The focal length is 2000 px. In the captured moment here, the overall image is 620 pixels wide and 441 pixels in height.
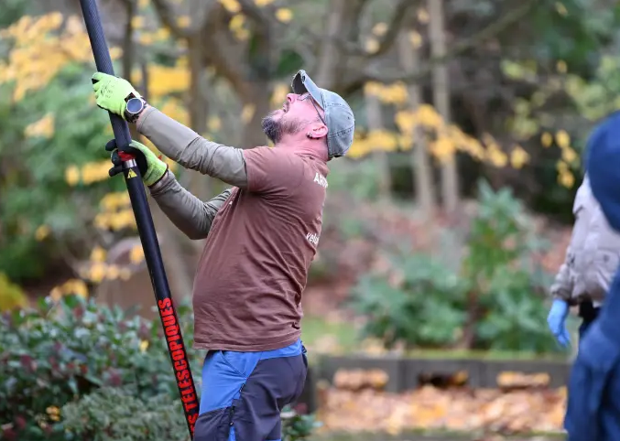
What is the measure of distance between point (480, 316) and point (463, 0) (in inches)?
297

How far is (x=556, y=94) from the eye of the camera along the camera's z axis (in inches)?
1370

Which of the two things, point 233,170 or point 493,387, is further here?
point 493,387

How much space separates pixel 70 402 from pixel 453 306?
38.3 ft

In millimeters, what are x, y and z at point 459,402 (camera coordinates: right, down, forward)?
(1395, 1699, 18719)

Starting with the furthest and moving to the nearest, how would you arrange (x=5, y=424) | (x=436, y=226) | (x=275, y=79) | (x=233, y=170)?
1. (x=436, y=226)
2. (x=275, y=79)
3. (x=5, y=424)
4. (x=233, y=170)

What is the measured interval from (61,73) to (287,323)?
20435 mm

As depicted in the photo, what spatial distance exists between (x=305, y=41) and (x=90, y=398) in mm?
10200

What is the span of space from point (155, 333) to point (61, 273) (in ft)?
105

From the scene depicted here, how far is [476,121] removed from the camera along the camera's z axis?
39.9m

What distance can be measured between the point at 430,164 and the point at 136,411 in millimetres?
38162

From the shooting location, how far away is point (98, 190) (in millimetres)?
30665

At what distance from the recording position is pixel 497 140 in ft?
125

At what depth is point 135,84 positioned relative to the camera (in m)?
16.6

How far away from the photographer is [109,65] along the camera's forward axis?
24.1 ft

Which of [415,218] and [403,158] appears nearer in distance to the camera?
[415,218]

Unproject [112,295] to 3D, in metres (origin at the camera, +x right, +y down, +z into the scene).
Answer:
(-2.10, 0.79, 21.29)

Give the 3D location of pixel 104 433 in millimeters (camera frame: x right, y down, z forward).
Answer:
(-921, 956, 8988)

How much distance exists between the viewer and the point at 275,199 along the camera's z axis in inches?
282

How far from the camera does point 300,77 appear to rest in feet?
25.0

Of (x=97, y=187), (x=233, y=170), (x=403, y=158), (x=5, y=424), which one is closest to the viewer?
(x=233, y=170)

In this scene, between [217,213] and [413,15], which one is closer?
[217,213]

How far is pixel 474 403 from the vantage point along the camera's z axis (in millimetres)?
18594
